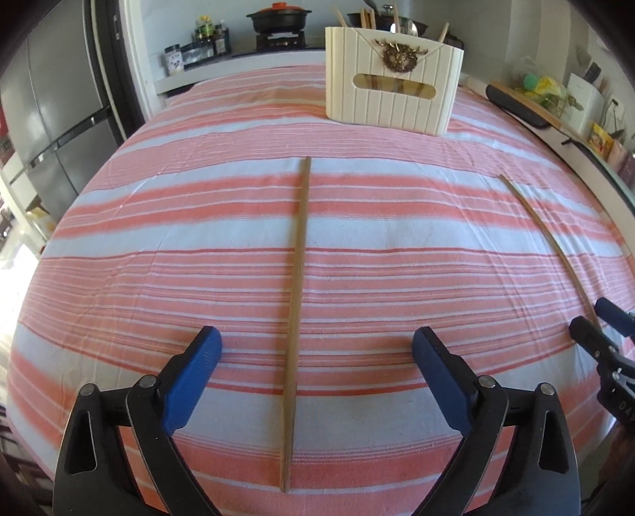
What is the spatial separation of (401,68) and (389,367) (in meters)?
0.28

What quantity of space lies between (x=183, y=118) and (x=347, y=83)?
0.27m

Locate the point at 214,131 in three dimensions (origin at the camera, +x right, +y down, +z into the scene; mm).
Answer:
(-128, -166, 259)

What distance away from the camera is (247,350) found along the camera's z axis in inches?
4.28

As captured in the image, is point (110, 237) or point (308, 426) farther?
point (110, 237)

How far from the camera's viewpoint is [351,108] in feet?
0.80

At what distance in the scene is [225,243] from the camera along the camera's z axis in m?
0.15

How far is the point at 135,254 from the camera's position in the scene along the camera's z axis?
14.5cm

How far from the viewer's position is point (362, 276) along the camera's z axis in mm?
134

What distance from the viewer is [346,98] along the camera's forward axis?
9.30 inches

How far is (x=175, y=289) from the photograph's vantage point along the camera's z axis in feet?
0.42

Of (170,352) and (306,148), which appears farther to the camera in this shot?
(306,148)

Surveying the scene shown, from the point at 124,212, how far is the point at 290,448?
231mm

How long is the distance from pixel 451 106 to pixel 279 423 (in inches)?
13.53

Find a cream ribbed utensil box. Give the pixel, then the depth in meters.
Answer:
(391, 81), 0.209 meters

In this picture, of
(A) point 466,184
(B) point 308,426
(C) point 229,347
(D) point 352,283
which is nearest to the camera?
(B) point 308,426

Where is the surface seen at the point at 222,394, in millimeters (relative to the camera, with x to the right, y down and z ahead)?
(-42, 60, 95)

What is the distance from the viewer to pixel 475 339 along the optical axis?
0.11 m

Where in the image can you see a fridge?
(51, 115)
